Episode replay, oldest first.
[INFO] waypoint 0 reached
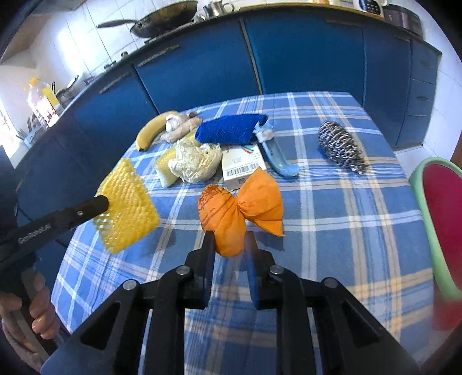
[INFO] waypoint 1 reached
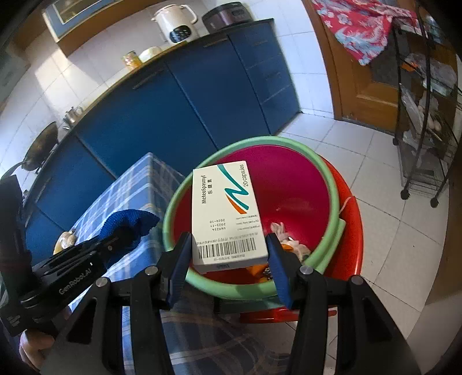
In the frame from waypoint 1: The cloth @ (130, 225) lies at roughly 16.3 centimeters from the camera.
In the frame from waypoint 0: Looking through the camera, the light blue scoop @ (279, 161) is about 19.8 centimeters away.
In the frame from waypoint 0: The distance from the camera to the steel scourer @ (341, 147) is 16.5 centimeters.
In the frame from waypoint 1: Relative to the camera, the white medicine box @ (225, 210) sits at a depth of 12.7 centimeters.
